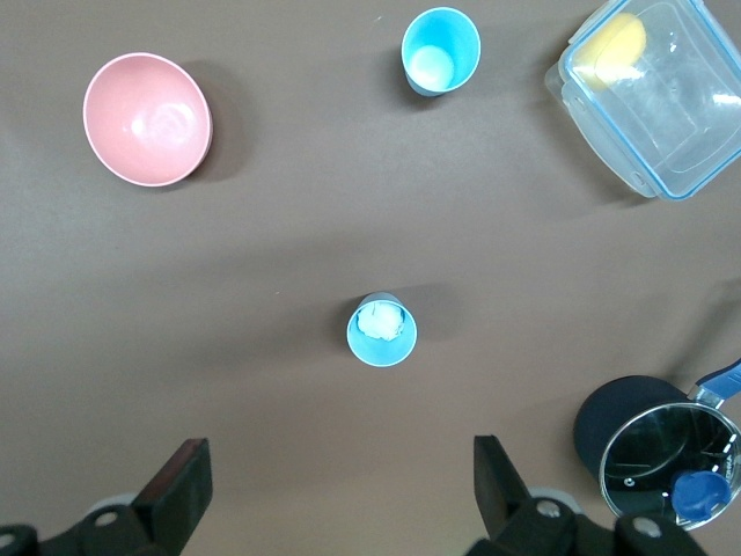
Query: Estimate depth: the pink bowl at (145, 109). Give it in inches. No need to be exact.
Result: The camera is 20 in from the pink bowl at (145, 109).
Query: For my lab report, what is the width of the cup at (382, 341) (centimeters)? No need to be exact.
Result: The cup at (382, 341): about 8 cm.
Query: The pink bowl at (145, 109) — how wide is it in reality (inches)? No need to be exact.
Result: Best guess: 5 in.
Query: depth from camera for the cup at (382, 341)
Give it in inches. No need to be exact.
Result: It's roughly 22 in from the lens.
